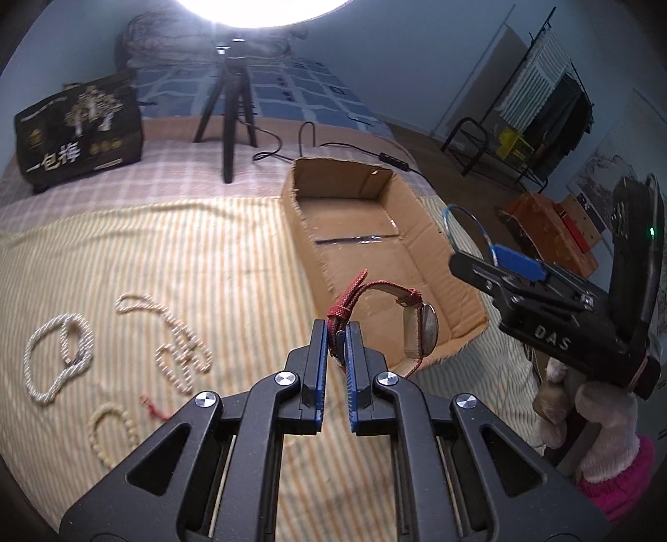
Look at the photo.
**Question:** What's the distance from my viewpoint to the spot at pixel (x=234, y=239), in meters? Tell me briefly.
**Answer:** Maybe 0.268 metres.

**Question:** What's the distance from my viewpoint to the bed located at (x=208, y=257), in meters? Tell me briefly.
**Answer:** Maybe 0.245 metres.

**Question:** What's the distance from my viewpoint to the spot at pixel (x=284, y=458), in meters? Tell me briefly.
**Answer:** Maybe 0.163 metres.

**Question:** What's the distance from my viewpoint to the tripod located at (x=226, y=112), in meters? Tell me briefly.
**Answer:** Maybe 0.275 metres.

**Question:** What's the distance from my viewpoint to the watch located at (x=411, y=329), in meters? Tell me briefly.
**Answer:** Maybe 0.134 metres.

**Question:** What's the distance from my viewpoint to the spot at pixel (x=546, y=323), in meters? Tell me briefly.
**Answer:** Maybe 0.089 metres.

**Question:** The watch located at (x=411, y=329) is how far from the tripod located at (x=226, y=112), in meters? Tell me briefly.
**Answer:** Approximately 0.331 metres.

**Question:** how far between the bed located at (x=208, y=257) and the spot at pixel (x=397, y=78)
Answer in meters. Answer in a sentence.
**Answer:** That's roughly 1.805 metres.

